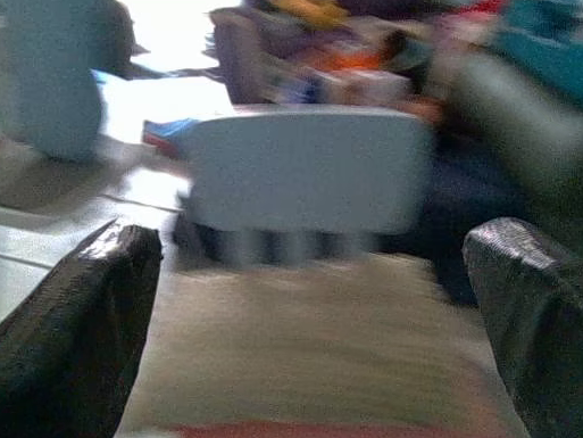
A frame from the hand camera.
Measure how far the spot at [201, 212] and the spot at [17, 181] are from each other. (in centimetres) Leave out the unit. 48.5
Depth to the spot at [201, 212], please. (in centimetres) Leave out the unit. 71.9
the spot at [17, 181] further than 130 centimetres from cam No
